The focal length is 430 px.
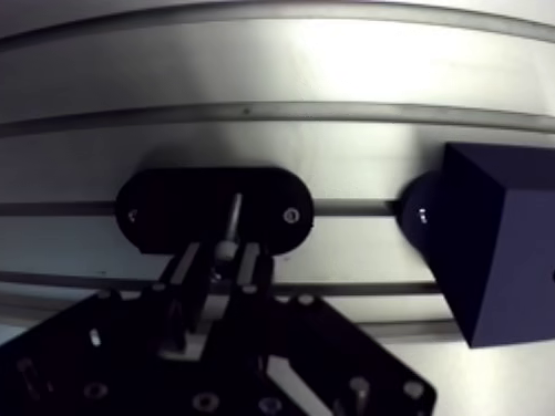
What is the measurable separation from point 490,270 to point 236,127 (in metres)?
0.133

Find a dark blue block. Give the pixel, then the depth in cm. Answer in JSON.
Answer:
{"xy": [537, 243], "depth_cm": 14.4}

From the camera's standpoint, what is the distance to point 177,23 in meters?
0.187

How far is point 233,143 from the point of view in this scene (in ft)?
0.682

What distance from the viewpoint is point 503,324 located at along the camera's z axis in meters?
0.158

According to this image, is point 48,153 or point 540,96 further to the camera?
point 48,153

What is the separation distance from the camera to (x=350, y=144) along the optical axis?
20.5 cm

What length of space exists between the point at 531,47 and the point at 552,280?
4.66 inches

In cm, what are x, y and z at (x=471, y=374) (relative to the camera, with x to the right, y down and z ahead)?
(12.9, 11.1, 24.7)

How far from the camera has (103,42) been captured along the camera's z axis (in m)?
0.191

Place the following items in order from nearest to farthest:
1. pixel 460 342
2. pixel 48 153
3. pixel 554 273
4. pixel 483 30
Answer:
1. pixel 554 273
2. pixel 483 30
3. pixel 48 153
4. pixel 460 342

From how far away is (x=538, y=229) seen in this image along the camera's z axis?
5.57 inches

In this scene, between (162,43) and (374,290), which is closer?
(162,43)

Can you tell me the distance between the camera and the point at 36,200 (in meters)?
0.225

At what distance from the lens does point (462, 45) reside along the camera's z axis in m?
0.182

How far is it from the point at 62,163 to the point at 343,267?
16.8 cm

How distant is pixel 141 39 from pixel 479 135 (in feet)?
0.579

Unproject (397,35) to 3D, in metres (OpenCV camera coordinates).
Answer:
(0.055, -0.082, 0.183)
